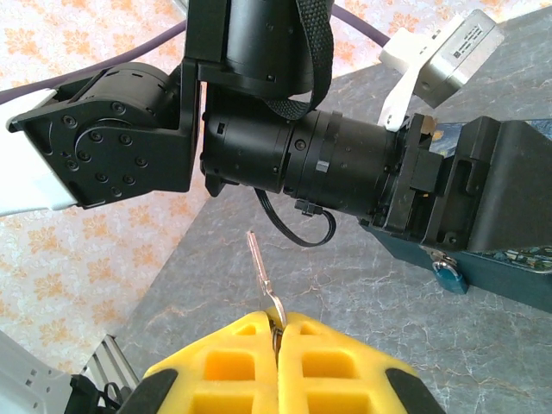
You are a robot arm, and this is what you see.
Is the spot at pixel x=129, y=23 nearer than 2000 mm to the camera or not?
Yes.
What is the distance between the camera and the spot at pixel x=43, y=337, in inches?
26.1 in from the camera.
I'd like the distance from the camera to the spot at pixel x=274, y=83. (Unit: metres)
Somewhere near 0.160 m.
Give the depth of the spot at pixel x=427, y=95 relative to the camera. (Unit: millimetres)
Looks like 207 mm.
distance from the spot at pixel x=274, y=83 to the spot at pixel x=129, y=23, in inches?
roughly 29.4 in
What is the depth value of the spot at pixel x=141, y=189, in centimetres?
It's about 18.0 cm away.
